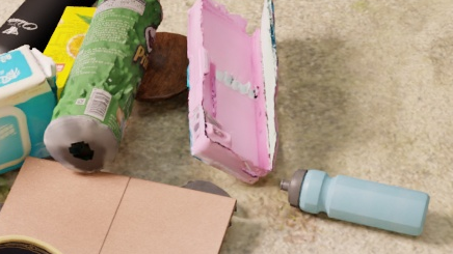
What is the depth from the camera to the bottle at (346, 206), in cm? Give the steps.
Edges: (281, 185), (426, 215)
Physical size across the line of sight ≈ 13.4 cm
Apparent size = √((426 − 281)² + (215 − 185)²) = 148 px
Focal length ≈ 950 px
Distance from the camera = focal length × physical size ÷ apparent size = 950 × 13.4 ÷ 148 = 86.0 cm
